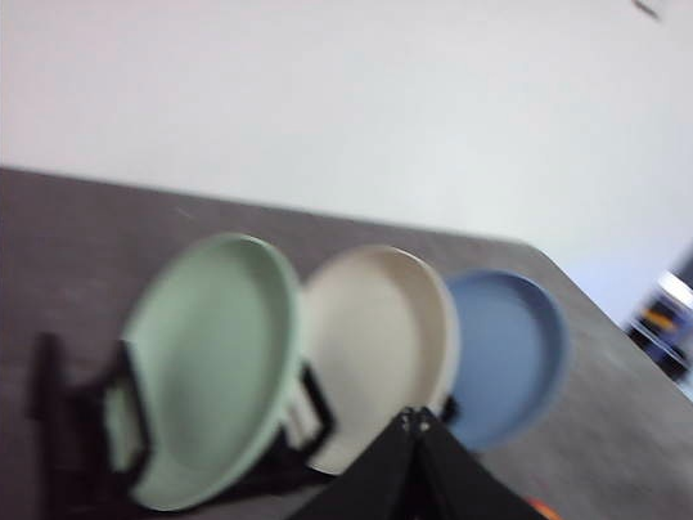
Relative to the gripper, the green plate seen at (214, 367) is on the left.
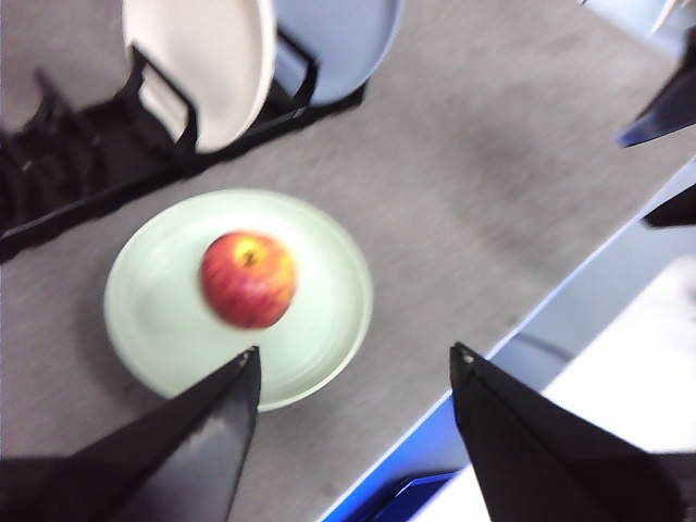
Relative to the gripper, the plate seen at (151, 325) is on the left.
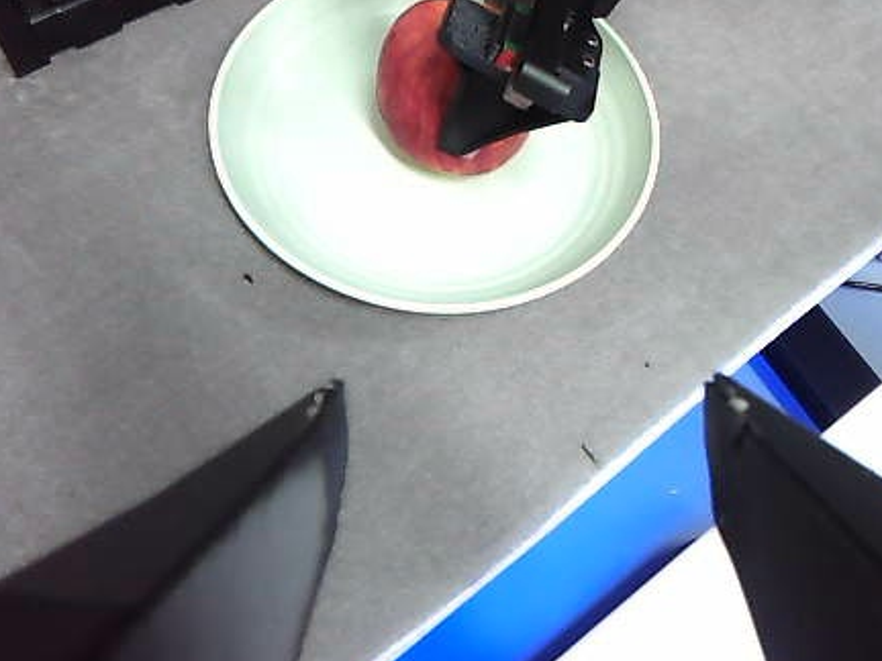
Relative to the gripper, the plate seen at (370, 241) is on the left.
